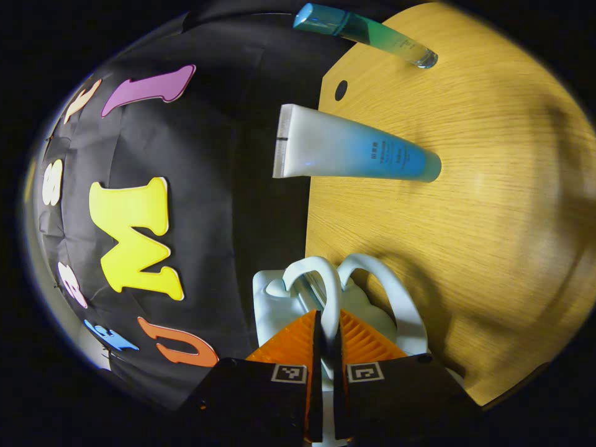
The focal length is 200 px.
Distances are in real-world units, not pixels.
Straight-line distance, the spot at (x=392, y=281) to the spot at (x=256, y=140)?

I'd say 42.9 centimetres.

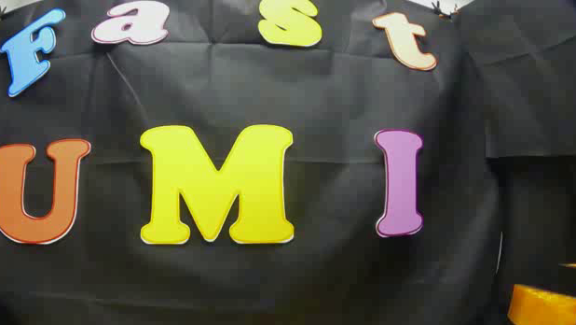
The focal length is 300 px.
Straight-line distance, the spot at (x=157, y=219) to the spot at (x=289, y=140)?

I'd say 36.2 centimetres.

